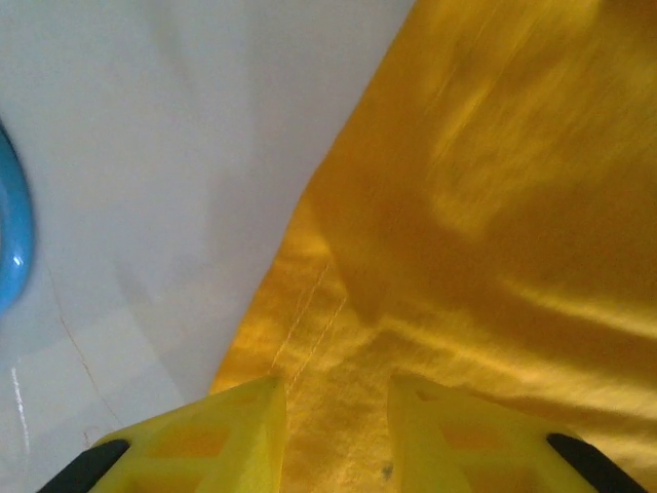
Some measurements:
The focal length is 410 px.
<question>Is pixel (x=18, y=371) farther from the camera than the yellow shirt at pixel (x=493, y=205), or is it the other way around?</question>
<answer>Pixel (x=18, y=371)</answer>
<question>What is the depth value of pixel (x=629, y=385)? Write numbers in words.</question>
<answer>Eight centimetres</answer>
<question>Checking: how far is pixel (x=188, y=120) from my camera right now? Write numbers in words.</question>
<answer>Ten centimetres</answer>
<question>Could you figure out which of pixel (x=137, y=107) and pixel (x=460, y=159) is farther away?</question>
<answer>Pixel (x=137, y=107)</answer>
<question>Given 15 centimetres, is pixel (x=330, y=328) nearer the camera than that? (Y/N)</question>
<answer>Y</answer>
